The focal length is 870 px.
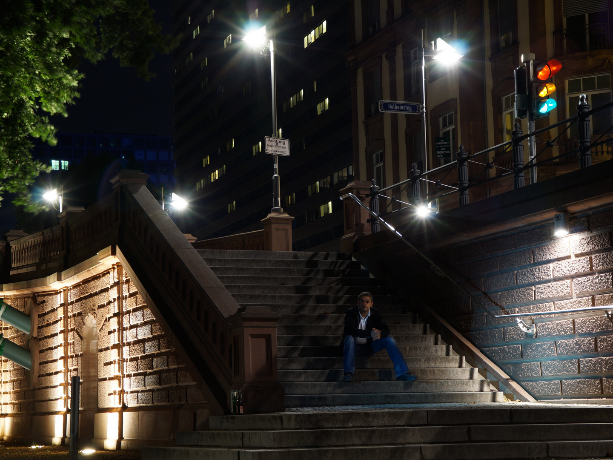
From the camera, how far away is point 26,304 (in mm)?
21146

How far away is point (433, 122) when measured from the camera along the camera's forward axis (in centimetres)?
3464

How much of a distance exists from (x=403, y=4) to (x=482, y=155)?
979cm

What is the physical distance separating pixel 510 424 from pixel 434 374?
3.02 meters

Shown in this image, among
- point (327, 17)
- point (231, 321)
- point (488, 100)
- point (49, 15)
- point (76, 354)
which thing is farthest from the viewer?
point (327, 17)

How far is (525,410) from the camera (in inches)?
391

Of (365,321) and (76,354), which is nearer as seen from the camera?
(365,321)

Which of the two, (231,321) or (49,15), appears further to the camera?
(49,15)

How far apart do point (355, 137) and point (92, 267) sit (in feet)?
80.4

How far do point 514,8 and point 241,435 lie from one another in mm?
24299

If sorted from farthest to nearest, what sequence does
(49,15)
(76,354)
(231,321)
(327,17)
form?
(327,17), (76,354), (49,15), (231,321)

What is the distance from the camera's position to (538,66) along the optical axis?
1364cm

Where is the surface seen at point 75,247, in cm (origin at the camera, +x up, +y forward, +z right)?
(-37, 1846, -496)

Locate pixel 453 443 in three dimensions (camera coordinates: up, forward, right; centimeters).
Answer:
(-231, 948, 160)

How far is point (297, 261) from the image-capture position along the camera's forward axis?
16160 millimetres

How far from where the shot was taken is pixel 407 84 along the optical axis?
36044mm

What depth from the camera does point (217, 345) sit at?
38.7ft

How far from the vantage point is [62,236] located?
19.1 m

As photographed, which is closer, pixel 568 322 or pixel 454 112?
pixel 568 322

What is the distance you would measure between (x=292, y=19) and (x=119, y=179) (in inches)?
2577

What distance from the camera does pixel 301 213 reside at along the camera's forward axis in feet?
240

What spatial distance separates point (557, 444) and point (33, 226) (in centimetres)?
4738

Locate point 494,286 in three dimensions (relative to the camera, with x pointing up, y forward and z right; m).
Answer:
(-0.87, 13.34, 2.87)
